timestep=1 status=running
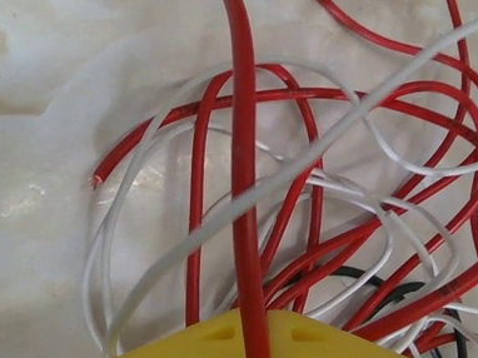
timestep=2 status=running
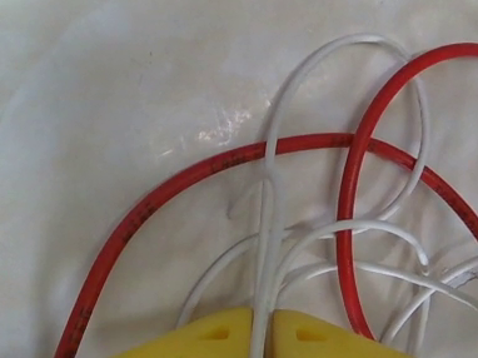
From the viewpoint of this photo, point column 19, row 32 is 85 millimetres away.
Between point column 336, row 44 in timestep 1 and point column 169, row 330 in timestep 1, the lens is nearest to point column 169, row 330 in timestep 1.
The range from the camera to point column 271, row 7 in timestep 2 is 100 millimetres.
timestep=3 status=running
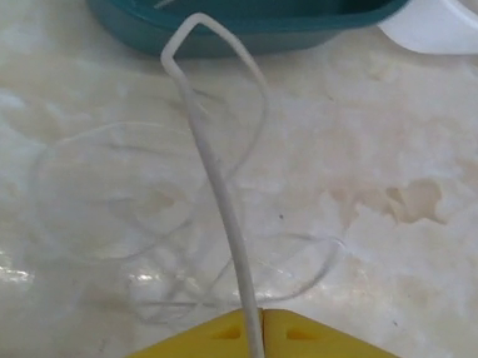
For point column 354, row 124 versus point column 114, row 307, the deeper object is point column 354, row 124.
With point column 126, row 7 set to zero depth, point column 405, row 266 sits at 101 millimetres.
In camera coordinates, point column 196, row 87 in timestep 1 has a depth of 133 millimetres.
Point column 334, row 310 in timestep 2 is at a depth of 106 millimetres.
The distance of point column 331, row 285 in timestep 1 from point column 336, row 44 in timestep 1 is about 78 millimetres.
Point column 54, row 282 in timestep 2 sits 88 millimetres from the camera.
